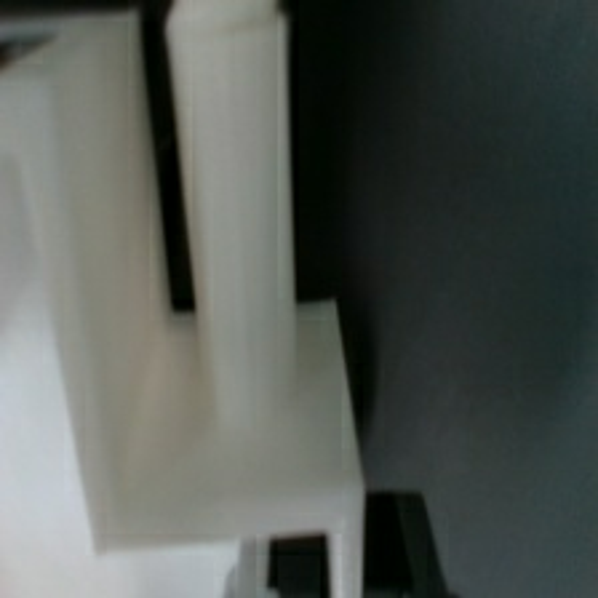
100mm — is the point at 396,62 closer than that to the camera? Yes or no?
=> Yes
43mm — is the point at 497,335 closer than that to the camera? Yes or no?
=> No
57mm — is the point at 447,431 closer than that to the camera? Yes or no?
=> No
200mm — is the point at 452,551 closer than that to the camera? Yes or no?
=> Yes
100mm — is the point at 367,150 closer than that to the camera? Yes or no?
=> Yes
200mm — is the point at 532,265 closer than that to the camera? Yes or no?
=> Yes
